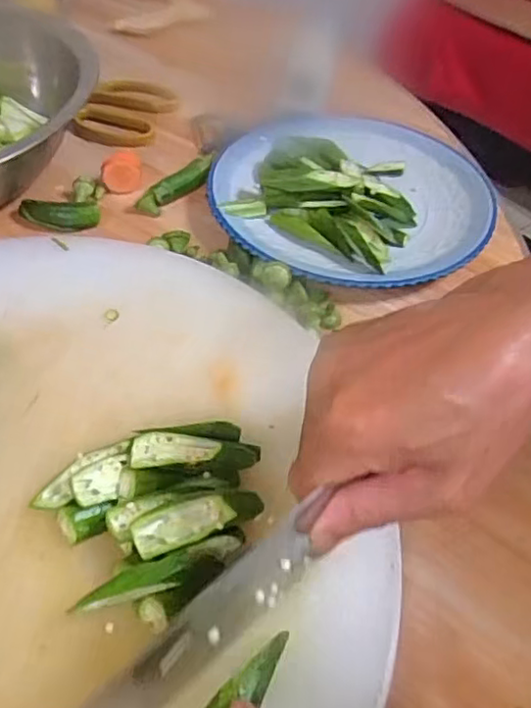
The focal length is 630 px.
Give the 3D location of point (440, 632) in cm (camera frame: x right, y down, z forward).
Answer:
(9.0, 14.4, 35.1)

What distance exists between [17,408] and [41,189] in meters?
0.258

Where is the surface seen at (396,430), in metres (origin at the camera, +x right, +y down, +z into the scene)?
(0.050, 0.029, 0.248)

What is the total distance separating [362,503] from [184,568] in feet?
0.300

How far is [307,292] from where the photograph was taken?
0.474m

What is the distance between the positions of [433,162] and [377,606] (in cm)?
39.9

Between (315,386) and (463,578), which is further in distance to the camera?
(463,578)

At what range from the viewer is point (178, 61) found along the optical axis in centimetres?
80.0

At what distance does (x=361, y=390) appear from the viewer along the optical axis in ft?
0.835

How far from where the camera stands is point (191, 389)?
1.291 feet

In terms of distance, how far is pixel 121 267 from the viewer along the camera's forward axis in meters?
0.451

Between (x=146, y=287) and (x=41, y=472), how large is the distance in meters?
0.149

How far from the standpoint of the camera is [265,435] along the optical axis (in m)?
0.378

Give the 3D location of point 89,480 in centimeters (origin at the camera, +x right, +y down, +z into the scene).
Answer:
(-9.1, 6.5, 33.1)

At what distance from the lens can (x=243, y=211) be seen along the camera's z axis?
20.38 inches

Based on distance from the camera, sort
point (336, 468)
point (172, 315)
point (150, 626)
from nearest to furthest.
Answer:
1. point (336, 468)
2. point (150, 626)
3. point (172, 315)

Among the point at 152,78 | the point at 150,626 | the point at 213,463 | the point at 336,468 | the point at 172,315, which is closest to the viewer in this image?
the point at 336,468

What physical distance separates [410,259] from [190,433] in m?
0.248

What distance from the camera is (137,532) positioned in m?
0.309

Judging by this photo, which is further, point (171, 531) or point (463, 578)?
point (463, 578)

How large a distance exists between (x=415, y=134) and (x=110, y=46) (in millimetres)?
418

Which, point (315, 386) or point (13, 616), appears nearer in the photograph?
point (315, 386)

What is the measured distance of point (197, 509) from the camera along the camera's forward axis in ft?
1.036
